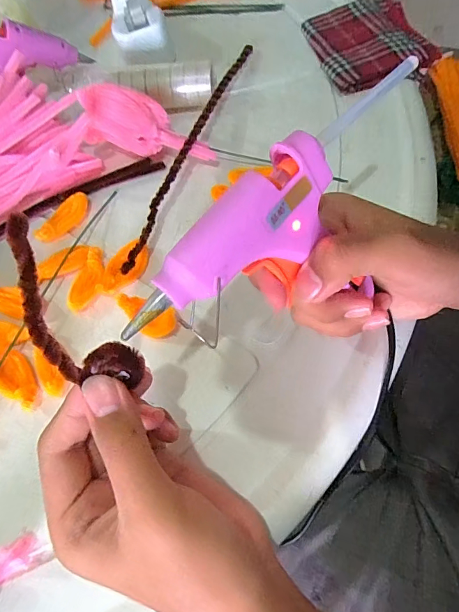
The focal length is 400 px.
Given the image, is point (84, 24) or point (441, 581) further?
point (84, 24)

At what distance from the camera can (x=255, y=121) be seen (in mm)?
358

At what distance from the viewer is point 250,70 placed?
0.38 meters

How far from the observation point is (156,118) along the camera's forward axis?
0.33 metres

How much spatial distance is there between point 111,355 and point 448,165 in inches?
27.01

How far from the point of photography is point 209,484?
0.23 meters

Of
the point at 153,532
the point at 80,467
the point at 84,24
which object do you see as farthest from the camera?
the point at 84,24

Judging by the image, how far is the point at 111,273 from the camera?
1.001 feet

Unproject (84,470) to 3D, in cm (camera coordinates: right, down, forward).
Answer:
(-6.8, 7.8, 18.6)

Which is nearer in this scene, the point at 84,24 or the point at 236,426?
the point at 236,426

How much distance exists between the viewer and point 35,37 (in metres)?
0.36

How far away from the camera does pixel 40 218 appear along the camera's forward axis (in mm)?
351

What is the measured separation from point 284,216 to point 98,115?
0.763 feet

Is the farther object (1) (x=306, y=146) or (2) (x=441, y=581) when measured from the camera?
(2) (x=441, y=581)

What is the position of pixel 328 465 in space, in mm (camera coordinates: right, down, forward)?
(60, 97, 241)

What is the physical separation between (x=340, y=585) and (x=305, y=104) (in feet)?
1.30

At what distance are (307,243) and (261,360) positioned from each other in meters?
0.11

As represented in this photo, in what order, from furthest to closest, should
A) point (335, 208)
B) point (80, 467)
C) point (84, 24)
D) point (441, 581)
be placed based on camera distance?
1. point (84, 24)
2. point (441, 581)
3. point (335, 208)
4. point (80, 467)

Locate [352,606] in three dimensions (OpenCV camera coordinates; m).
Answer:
(0.092, 0.224, 0.298)

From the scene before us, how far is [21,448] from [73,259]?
143 mm

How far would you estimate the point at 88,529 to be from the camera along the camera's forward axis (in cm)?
17.6

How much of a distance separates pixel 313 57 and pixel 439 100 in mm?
412

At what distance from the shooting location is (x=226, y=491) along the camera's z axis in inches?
9.16
